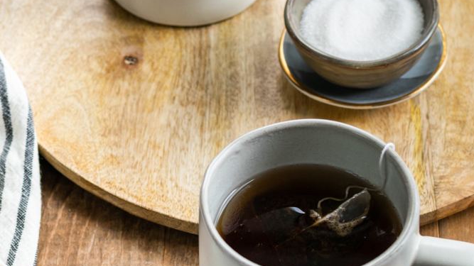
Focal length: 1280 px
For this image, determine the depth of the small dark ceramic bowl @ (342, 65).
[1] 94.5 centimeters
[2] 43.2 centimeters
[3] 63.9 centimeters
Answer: [3]
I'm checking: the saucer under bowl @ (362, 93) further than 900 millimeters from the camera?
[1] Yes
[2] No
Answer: [2]
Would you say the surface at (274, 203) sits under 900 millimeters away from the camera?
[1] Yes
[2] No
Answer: [1]
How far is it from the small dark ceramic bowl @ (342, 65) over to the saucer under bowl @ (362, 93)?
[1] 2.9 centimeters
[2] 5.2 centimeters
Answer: [1]
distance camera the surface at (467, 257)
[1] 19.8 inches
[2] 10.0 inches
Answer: [1]
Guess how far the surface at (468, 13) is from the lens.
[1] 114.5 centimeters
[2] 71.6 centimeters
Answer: [2]
